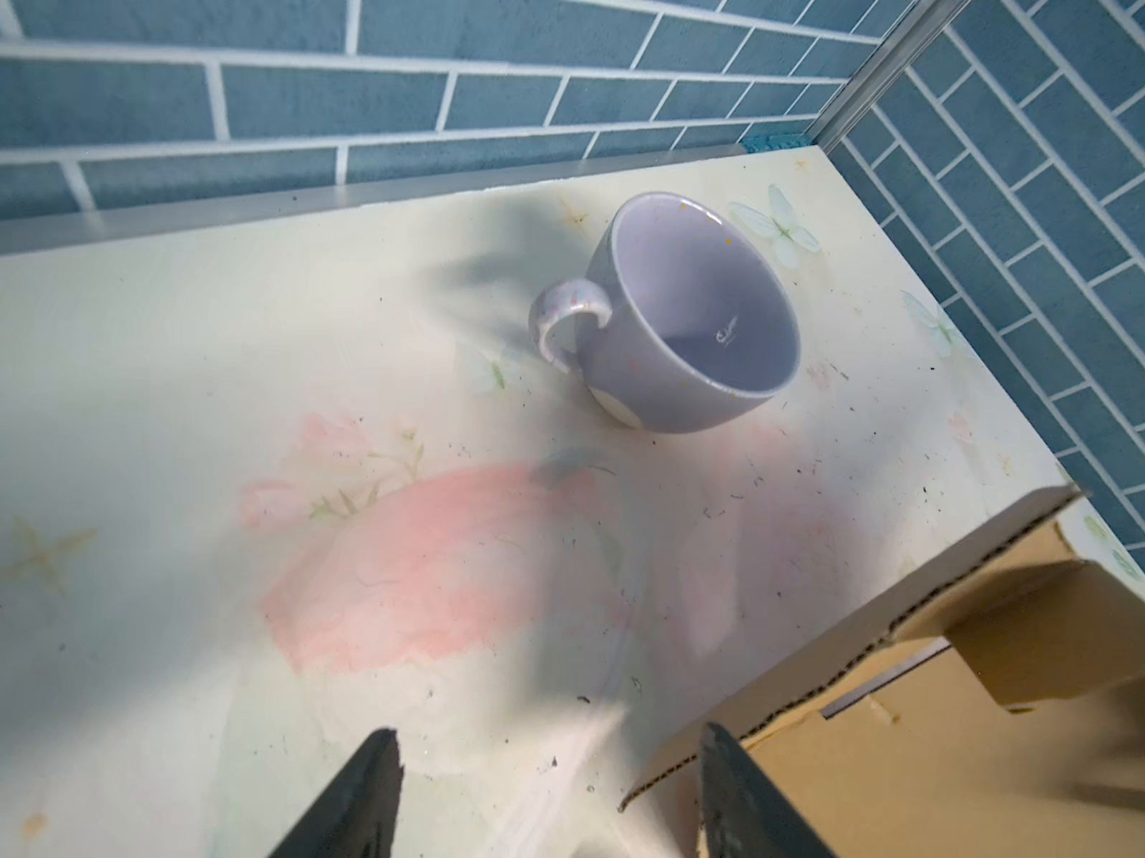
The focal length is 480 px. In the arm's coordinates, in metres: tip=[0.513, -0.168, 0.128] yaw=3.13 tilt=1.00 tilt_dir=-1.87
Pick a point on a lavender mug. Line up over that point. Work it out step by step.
Lavender mug: pixel (693, 284)
Spot straight below the gripper: (430, 727)
Error right in the image ≈ 0.129 m
Error up in the image ≈ 0.228 m
Image right, in the arm's axes = (cos(yaw), sin(yaw)) = (cos(3.13), sin(3.13)) = (-1.000, 0.012)
Image up, in the arm's axes = (-sin(yaw), cos(yaw)) = (-0.012, -1.000)
Move = error right · image right + error up · image up = 0.129 · (-1.000, 0.012) + 0.228 · (-0.012, -1.000) = (-0.132, -0.226) m
Goal = tip + move = (0.513, -0.168) + (-0.132, -0.226) = (0.381, -0.394) m
Distance to move = √((-0.132)² + (-0.226)²) = 0.262 m
Lined up already (within 0.02 m)? 0.262 ≥ 0.02, so no
